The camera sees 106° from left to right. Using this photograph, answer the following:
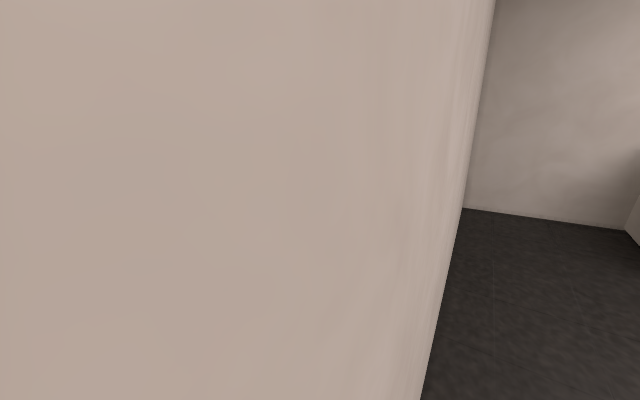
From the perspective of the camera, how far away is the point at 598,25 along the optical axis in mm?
1838

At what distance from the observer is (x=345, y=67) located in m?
0.12

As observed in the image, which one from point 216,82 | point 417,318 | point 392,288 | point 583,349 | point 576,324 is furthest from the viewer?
point 576,324

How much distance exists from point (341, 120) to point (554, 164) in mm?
3095

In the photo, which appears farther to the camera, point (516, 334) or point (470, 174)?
point (470, 174)

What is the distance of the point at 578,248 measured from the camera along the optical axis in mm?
2043

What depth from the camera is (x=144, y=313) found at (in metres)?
0.06

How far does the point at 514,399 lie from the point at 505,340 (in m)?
0.33

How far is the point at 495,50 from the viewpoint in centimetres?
219.3

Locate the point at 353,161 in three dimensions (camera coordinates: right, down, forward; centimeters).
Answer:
(1.9, -2.2, 13.8)

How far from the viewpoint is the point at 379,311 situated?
241 millimetres

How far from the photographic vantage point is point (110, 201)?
47 mm

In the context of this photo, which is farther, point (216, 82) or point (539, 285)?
point (539, 285)

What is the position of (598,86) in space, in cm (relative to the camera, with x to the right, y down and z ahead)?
(224.7, -91.6, 195.3)

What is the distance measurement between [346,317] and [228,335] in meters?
0.11

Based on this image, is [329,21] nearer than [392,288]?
Yes

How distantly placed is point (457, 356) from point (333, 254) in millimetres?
1643

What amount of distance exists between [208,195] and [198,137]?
15 millimetres

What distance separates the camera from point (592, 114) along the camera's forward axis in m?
2.03

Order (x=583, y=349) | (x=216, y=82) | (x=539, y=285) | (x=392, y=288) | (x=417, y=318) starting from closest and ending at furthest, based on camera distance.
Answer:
(x=216, y=82)
(x=392, y=288)
(x=417, y=318)
(x=583, y=349)
(x=539, y=285)

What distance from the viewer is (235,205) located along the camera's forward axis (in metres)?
0.07

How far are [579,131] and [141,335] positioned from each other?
3.15m

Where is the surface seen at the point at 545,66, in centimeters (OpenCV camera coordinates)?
(192.5, -113.9, 206.6)
